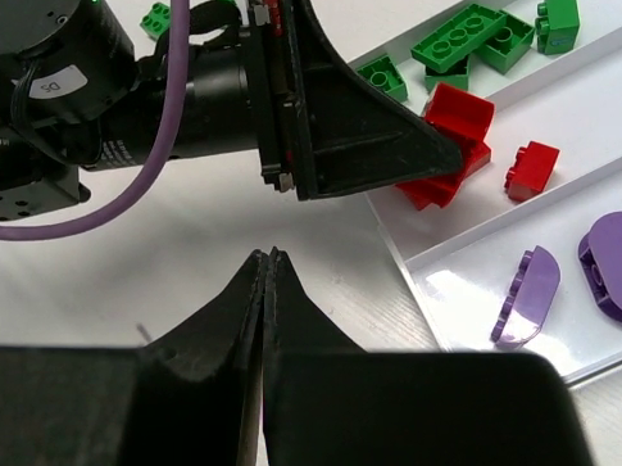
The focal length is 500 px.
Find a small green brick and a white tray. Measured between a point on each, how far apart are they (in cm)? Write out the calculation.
Small green brick: at (381, 73), depth ≈ 39.2 cm
White tray: at (612, 102), depth ≈ 35.2 cm
Difference across the image ≈ 16.0 cm
Depth difference = 39.2 - 35.2 = 4.0 cm
Straight-line distance = √(difference across the image² + depth difference²) = √(16.0² + 4.0²) = 16.5 cm
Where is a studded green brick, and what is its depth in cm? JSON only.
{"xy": [150, 26], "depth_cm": 49.8}
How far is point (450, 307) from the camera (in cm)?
34.1
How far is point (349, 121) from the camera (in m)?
0.246
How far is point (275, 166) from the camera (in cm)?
24.5
